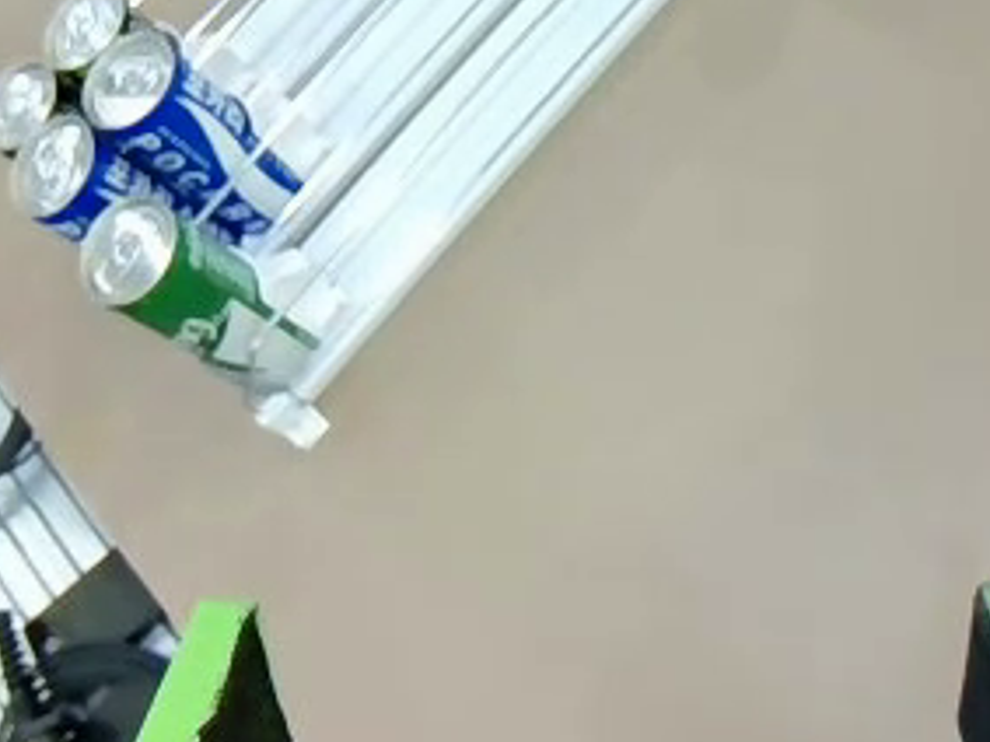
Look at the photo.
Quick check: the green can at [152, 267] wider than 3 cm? yes
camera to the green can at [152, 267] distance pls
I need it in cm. ~52 cm
